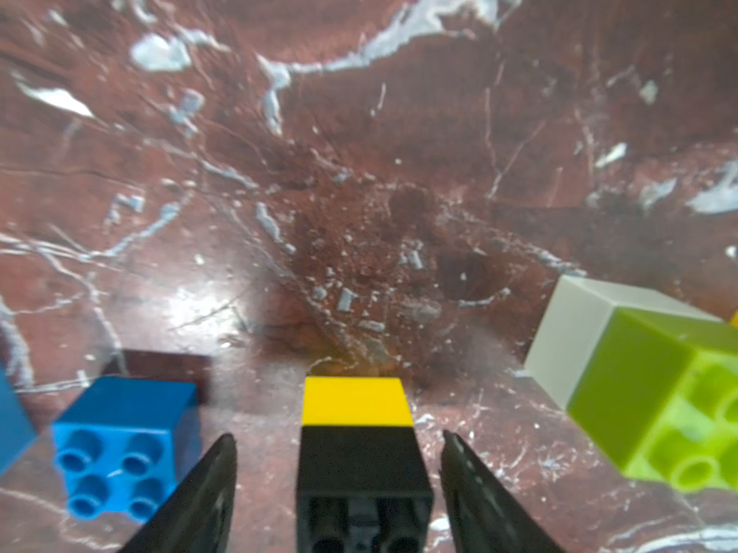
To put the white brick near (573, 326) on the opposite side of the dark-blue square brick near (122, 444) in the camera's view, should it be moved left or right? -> left
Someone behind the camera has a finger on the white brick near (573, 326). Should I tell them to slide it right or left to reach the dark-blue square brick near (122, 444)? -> left
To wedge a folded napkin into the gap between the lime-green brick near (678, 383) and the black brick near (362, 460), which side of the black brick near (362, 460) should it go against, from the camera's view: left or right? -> right
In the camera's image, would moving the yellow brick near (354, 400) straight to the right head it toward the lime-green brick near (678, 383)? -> yes
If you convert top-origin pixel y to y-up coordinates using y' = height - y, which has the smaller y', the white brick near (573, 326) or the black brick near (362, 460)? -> the black brick
